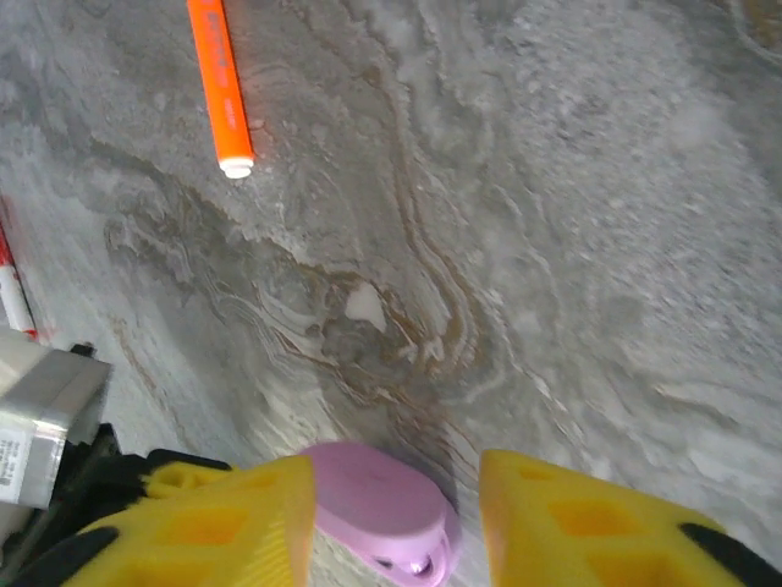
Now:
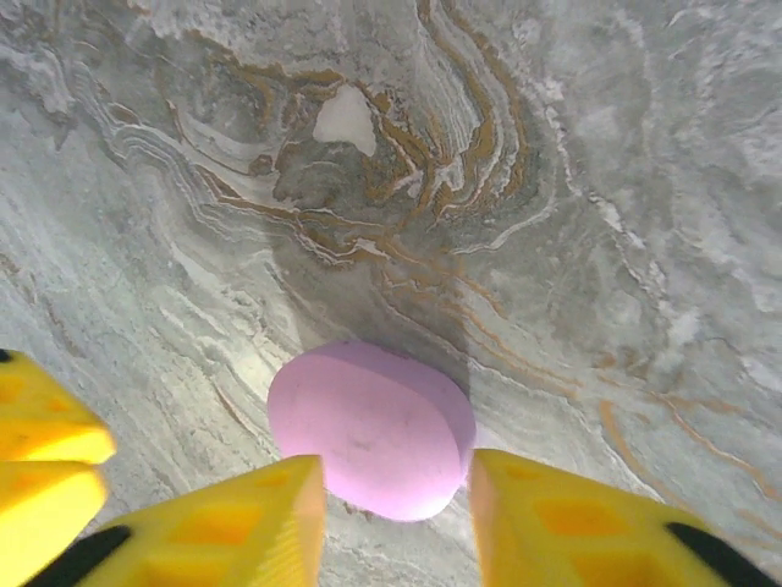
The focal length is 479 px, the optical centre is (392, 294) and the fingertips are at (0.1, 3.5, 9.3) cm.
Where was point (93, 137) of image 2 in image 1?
[205, 301]
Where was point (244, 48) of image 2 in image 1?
[300, 252]
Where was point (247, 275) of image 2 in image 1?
[306, 406]
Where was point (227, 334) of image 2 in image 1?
[294, 447]
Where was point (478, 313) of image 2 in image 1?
[460, 448]
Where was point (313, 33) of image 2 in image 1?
[342, 247]
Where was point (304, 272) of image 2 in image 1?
[344, 408]
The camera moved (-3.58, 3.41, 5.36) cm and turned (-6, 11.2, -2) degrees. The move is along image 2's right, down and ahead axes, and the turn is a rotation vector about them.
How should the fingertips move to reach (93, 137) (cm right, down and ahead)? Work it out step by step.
Match in image 1: (205, 301)
Lens distortion: small
With the camera's turn undone = (205, 301) rotated by (6, -11.2, 2) degrees = (86, 240)
Parallax in y = 240 - 137 = 103 px
Pixels from centre = 240 - 294 = -54 px
Depth = (focal length · move down - pixels from centre · move ahead) / parallax = (479 · 3.41 - (-54) · 5.36) / 103 = (1633.39 - (-289.44)) / 103 = 1922.83 / 103 = 18.7 cm
Right of the camera ≈ -11.9 cm
Down from the camera ≈ -6.2 cm
From the fingertips = (right, down, depth) - fingertips = (-11.9, -6.2, 18.7) - (0.1, 3.5, 9.3) = (-12.0, -9.7, 9.4) cm
Between the fingers? no
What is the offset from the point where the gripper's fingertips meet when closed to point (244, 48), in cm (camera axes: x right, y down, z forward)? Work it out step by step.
Match in image 1: (300, 252)
Lens distortion: small
With the camera's turn undone = (300, 252) rotated by (6, -11.2, 2) degrees = (198, 191)
Parallax in y = 191 - 48 = 143 px
Pixels from centre = 191 - 294 = -103 px
Depth = (focal length · move down - pixels from centre · move ahead) / parallax = (479 · 3.41 - (-103) · 5.36) / 143 = (1633.39 - (-552.08)) / 143 = 2185.47 / 143 = 15.3 cm
Right of the camera = (x - centre x) · depth / focal length = (244 - 392) · 15.3 / 479 = -4.7 cm
Down from the camera = (y - centre y) · depth / focal length = (48 - 294) · 15.3 / 479 = -7.9 cm
From the fingertips = (right, down, depth) - fingertips = (-4.7, -7.9, 15.3) - (0.1, 3.5, 9.3) = (-4.8, -11.4, 6.0) cm
Between the fingers? no
